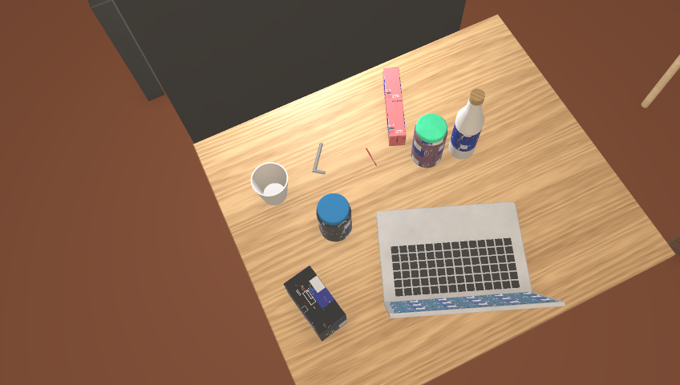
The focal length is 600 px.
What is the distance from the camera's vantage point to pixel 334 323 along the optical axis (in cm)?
119.5

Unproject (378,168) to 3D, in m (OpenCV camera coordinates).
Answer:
(0.089, -0.055, 1.410)

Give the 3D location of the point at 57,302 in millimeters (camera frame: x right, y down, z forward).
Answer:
(-1021, 398, 2173)

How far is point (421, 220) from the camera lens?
1.341 m

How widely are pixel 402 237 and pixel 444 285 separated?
0.137 m

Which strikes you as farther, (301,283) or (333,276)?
(333,276)

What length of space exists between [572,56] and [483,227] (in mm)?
1480

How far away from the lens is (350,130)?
57.23 inches

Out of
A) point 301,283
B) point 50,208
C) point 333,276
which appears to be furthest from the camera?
point 50,208

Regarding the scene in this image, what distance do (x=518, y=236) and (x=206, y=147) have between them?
75.3 cm

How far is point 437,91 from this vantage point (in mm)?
1486

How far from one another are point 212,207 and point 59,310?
0.650 metres

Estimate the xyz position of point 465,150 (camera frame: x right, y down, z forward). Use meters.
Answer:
(0.285, -0.096, 1.368)

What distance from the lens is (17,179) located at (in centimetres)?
237.8

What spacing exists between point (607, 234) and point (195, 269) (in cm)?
143.3

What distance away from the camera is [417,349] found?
124.3 centimetres

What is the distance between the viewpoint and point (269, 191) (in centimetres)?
139.4

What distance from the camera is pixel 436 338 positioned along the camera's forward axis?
125.0cm

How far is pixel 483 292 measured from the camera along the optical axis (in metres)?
1.272

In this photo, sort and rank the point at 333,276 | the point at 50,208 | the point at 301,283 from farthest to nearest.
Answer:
the point at 50,208, the point at 333,276, the point at 301,283

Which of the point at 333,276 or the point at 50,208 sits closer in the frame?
the point at 333,276

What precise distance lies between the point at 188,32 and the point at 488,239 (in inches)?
31.91
